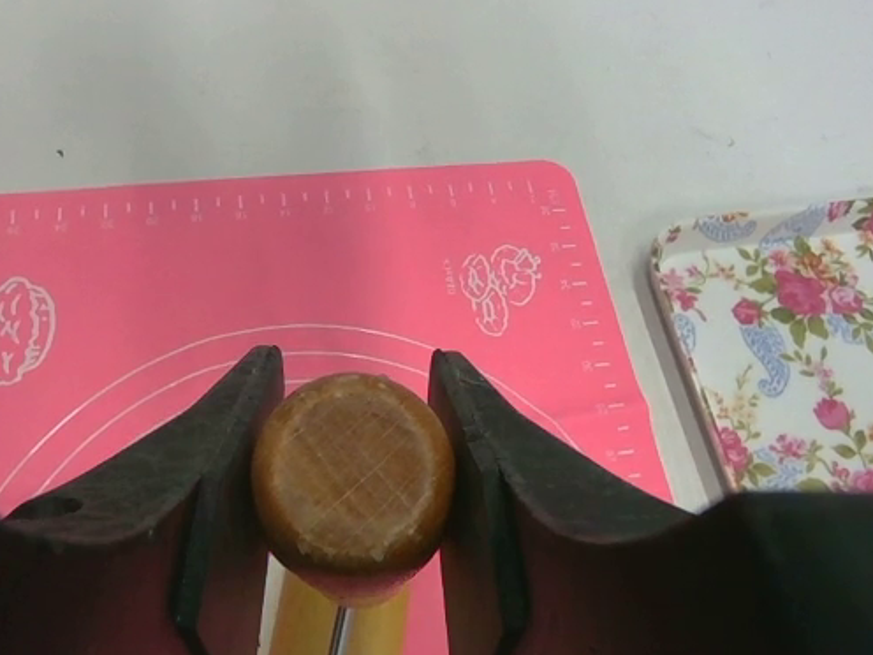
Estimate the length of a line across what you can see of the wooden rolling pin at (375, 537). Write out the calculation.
Physical size ≈ 2.1 cm
Opposite edges: (266, 537), (440, 537)
Apparent size = 440 − 266 = 174 px
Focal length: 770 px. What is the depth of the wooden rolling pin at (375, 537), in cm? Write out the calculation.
Depth = focal length × physical size ÷ apparent size = 770 × 2.1 ÷ 174 = 9.3 cm
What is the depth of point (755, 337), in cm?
33.8
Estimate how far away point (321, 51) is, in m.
0.390
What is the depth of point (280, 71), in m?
0.381
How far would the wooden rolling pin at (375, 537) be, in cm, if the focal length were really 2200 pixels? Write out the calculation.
Depth = focal length × physical size ÷ apparent size = 2200 × 2.1 ÷ 174 = 26.6 cm
